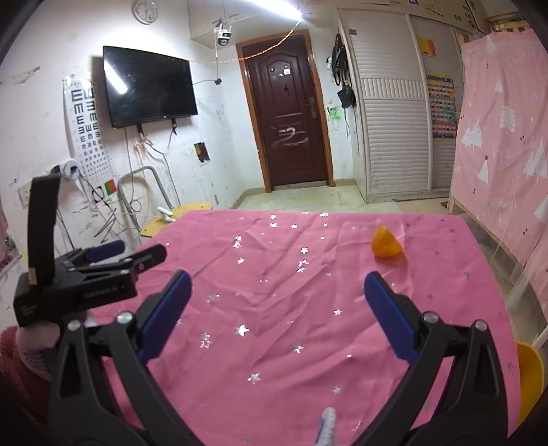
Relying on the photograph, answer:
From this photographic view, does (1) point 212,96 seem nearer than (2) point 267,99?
Yes

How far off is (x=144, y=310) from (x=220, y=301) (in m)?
0.157

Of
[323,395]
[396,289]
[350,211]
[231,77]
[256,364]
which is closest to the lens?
[323,395]

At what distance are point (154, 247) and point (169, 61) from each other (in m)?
1.742

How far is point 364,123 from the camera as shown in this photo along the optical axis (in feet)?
5.471

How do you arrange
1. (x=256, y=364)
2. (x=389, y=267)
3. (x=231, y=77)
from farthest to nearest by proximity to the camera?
(x=231, y=77), (x=389, y=267), (x=256, y=364)

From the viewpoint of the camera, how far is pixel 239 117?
2.401m

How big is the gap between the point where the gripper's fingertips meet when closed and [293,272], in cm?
11.7

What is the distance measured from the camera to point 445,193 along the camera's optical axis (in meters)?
1.758

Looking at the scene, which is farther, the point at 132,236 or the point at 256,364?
the point at 132,236

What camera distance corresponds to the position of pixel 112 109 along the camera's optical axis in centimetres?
76.5

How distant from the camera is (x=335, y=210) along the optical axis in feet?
6.560

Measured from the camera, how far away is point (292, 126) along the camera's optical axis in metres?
2.426

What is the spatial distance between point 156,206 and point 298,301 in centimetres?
129.5

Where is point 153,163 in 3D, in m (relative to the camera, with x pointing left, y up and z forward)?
(0.830, 0.357, 1.212)

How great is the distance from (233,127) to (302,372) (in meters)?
2.710

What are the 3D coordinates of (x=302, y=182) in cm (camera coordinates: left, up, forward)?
(-33.1, 45.1, 271.5)

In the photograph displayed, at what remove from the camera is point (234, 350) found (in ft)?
0.514

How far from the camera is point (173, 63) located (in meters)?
1.195

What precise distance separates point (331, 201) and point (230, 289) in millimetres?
2098

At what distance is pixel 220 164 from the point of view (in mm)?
2191

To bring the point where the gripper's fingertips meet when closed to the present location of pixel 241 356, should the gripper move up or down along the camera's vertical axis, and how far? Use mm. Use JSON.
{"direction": "down", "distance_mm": 83}

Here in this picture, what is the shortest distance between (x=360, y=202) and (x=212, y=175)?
1.530m

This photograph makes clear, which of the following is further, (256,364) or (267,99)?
(267,99)

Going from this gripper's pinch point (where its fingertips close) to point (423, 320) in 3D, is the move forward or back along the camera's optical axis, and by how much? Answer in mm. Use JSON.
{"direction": "back", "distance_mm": 68}

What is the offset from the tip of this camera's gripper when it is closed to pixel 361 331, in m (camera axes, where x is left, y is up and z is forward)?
(-0.072, -0.062, 0.023)

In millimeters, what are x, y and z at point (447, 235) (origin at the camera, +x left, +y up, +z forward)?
(-241, -27, 228)
